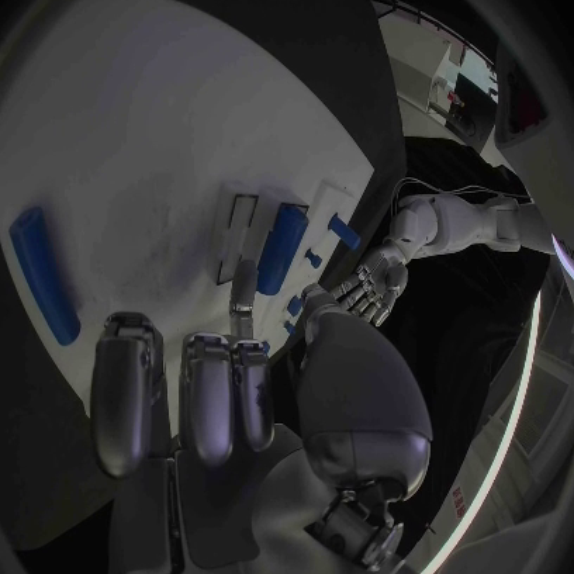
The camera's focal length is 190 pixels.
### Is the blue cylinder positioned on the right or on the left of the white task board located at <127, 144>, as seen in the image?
right

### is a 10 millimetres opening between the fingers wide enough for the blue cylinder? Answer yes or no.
no

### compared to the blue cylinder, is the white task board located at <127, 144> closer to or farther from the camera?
closer

